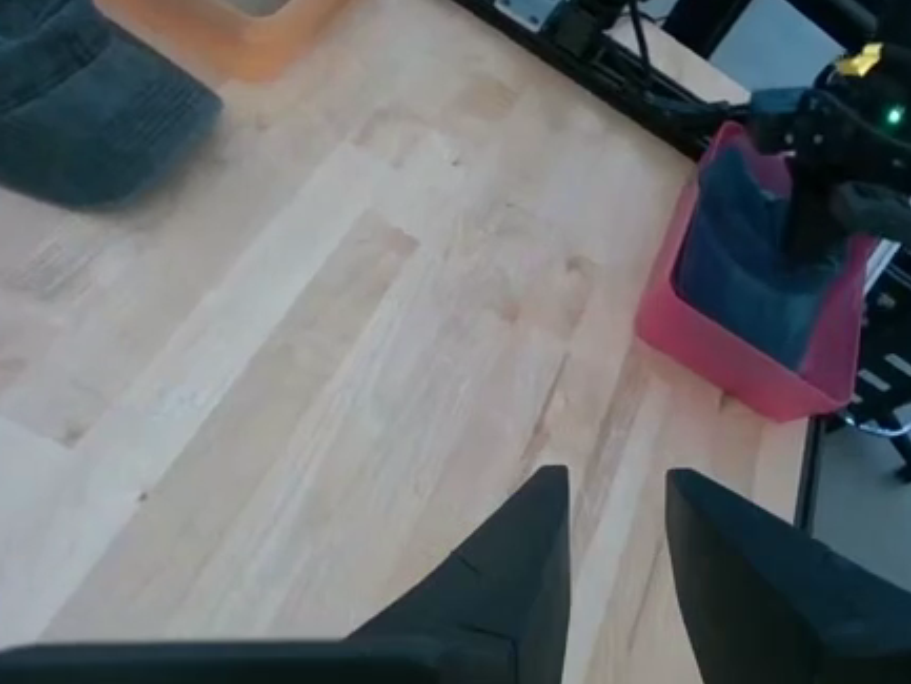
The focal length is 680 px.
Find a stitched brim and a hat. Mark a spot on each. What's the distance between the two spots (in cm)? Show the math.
Stitched brim: pixel (99, 137), depth ~ 41.6 cm
Hat: pixel (15, 78), depth ~ 39.8 cm
Difference in the image plane ~ 4.8 cm
Depth difference = 41.6 - 39.8 = 1.8 cm
Total distance = sqrt(difference in the image plane**2 + depth difference**2) = sqrt(4.8**2 + 1.8**2) = 5.1 cm
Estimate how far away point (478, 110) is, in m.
0.615
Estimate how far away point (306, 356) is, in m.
0.448
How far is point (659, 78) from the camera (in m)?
0.722
